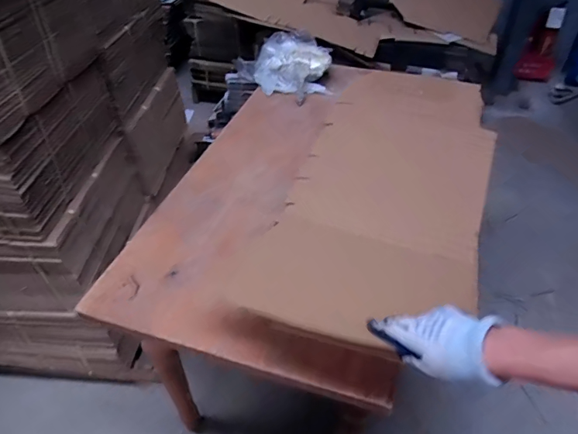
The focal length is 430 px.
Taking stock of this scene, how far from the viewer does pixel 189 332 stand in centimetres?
77.9

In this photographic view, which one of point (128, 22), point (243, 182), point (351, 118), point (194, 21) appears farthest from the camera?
point (194, 21)

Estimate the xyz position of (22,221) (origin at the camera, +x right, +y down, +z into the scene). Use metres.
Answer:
(-0.625, 0.010, 1.019)

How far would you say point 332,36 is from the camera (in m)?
2.410

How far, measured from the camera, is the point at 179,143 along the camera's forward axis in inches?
72.86

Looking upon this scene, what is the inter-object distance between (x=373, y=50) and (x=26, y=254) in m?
1.976

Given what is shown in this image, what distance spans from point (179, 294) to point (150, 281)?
0.222 feet

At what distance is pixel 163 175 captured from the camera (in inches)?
66.58

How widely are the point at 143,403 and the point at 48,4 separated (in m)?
1.177

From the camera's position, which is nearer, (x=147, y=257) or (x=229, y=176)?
(x=147, y=257)

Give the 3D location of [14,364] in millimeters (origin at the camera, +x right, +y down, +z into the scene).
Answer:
(-887, 476, 1402)

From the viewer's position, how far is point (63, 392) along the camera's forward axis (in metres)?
1.399

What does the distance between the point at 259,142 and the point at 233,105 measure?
3.983ft

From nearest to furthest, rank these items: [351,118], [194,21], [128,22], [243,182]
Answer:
1. [243,182]
2. [351,118]
3. [128,22]
4. [194,21]

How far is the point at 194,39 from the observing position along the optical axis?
2575mm

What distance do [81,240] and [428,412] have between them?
117.3 centimetres

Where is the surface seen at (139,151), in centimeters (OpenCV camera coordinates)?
(-52.7, -23.1, 153.4)

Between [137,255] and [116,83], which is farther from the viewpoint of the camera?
[116,83]

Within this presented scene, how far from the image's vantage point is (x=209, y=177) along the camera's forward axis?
43.11 inches

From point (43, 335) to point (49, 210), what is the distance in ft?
1.546

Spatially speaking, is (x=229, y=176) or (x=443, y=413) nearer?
(x=229, y=176)

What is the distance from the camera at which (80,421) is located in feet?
4.422

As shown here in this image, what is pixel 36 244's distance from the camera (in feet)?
3.523
